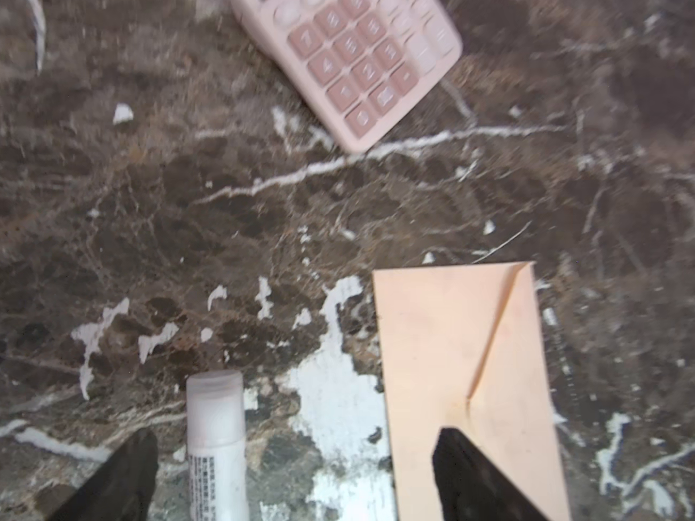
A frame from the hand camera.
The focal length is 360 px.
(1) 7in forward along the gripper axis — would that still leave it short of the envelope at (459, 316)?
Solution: No.
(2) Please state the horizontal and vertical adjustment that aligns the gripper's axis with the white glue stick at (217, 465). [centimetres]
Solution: 3.1cm to the left, then 5.8cm down.
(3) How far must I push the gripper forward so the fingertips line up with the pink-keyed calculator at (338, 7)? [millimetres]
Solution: About 181mm.
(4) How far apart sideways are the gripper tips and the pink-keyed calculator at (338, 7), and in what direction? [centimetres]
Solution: 2.8cm to the right.
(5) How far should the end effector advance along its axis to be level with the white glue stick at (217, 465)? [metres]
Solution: About 0.035m.
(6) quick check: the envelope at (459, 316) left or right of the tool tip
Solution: Right.
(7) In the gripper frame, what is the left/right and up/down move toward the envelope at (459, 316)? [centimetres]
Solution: 10.2cm to the right, then 4.6cm down.
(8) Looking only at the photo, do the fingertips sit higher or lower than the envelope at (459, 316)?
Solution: Lower.
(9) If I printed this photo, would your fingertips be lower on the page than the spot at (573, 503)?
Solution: No.
